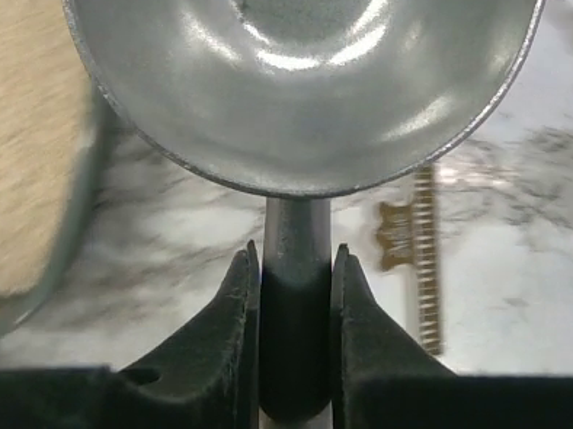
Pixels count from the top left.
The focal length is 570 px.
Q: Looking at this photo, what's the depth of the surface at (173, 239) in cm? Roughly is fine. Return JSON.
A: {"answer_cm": 36}
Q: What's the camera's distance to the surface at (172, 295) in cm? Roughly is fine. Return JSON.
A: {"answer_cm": 36}
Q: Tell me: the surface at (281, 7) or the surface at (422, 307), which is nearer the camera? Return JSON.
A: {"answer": "surface at (281, 7)"}
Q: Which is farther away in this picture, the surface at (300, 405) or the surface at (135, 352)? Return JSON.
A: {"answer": "surface at (135, 352)"}
